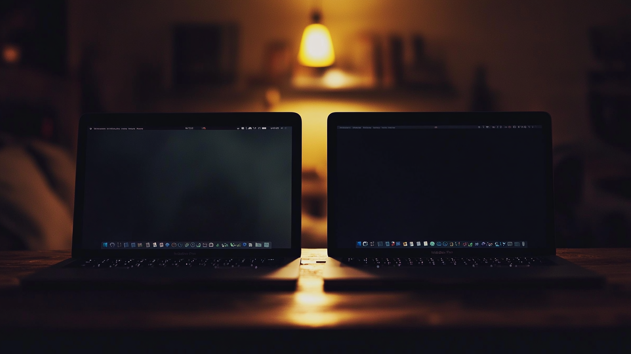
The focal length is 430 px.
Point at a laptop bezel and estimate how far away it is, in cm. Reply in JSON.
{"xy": [191, 121], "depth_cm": 58.1}
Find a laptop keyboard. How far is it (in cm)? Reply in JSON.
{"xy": [179, 263], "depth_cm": 54.1}
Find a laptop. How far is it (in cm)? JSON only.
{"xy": [185, 201], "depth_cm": 57.4}
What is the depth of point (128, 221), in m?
0.569
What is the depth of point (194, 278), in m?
0.491
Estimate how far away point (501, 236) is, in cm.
56.6
